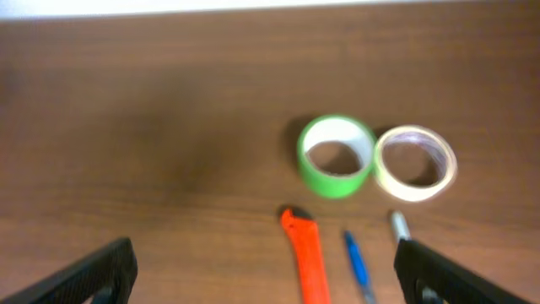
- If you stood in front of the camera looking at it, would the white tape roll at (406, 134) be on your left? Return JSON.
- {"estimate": "yes"}
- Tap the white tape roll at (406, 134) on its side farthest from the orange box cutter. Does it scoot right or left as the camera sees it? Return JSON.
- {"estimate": "left"}
